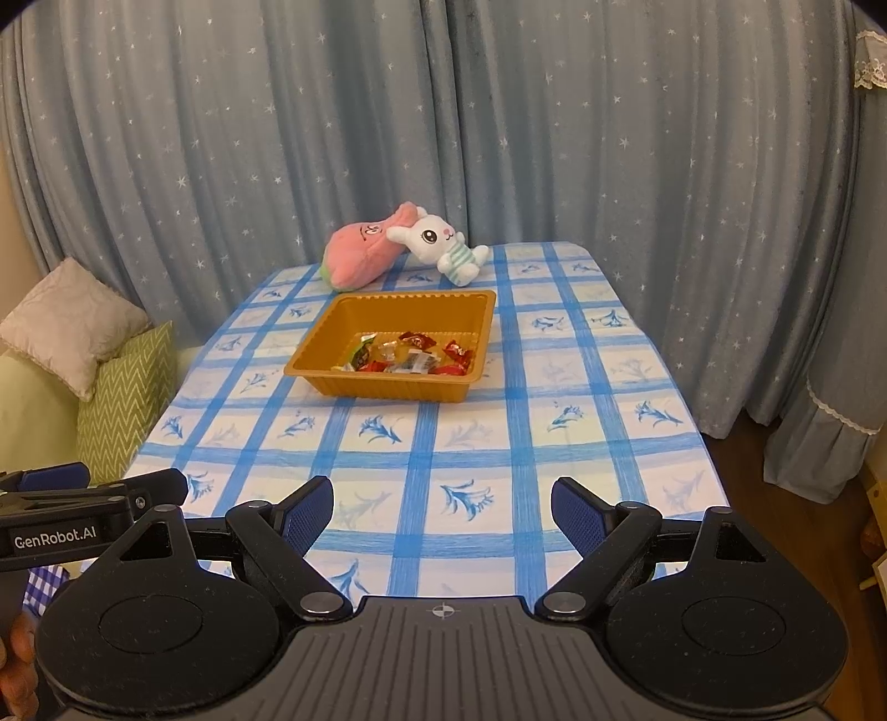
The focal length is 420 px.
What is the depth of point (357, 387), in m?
0.557
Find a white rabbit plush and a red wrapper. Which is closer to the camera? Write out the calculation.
White rabbit plush: pixel (432, 239), depth ≈ 75.1 cm
Red wrapper: pixel (414, 339), depth ≈ 64.9 cm
Compare the depths: 64.9 < 75.1
Closer: red wrapper
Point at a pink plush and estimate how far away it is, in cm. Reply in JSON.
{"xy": [358, 254], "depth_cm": 78.4}
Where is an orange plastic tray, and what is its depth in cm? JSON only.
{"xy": [460, 316], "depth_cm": 65.6}
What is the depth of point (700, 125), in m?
0.783
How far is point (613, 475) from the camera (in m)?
0.421
